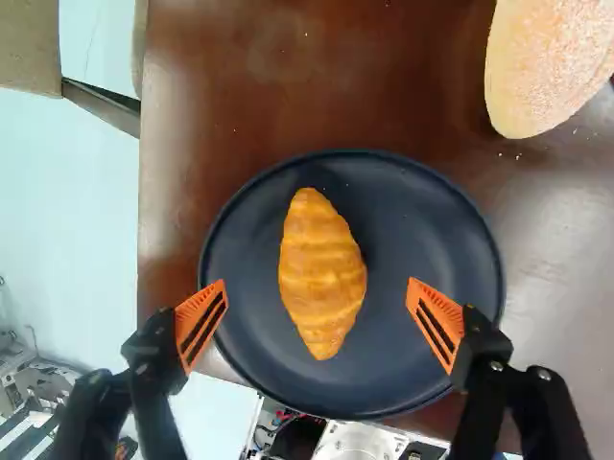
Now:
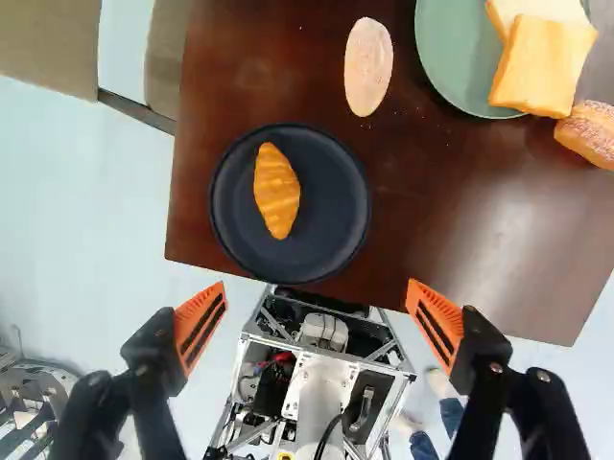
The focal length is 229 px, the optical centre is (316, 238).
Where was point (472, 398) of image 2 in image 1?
on the gripper
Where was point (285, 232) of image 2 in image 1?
[333, 352]
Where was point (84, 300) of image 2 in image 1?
[93, 306]
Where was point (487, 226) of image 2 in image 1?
out of view
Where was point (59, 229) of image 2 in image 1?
[64, 232]
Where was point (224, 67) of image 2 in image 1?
[225, 33]
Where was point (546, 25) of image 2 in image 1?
out of view
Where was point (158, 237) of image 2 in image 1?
hidden
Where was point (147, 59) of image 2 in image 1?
[134, 35]
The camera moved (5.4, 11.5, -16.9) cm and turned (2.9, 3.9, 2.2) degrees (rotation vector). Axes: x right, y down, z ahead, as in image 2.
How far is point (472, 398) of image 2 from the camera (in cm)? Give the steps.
In image 1: it moves with the camera, so can't triangulate
Estimated depth ≈ 9.2 cm
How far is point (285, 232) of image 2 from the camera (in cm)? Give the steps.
In image 1: (333, 352)
Lens distortion: small
With the camera's turn undone = (333, 352) rotated by (-2.9, -3.9, -2.2) degrees = (322, 366)
Shift in y = 366 - 232 = 134 px
Pixels from centre = 366 - 238 = 128 px
Depth = (focal length * move down - pixels from centre * move ahead) / shift = (229 * 11.5 - 128 * (-16.9)) / 134 = (2633.5 - (-2163.2)) / 134 = 4796.7 / 134 = 35.8 cm
